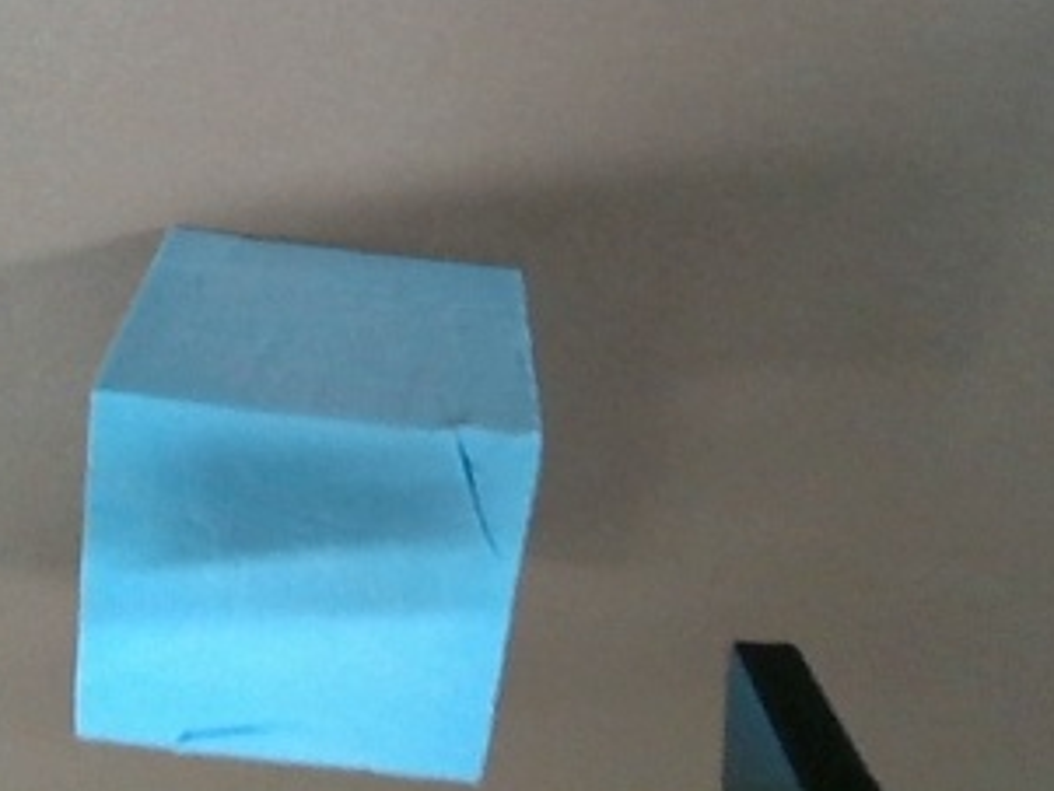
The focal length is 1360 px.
Q: What's the blue block's width?
A: 60 millimetres
Q: how far away is the blue block from the camera in this shot
A: 182 millimetres
